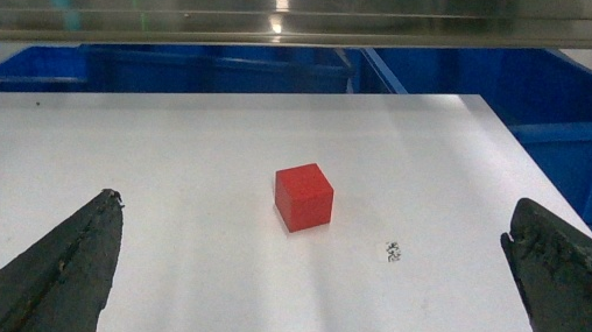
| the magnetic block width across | 5 centimeters |
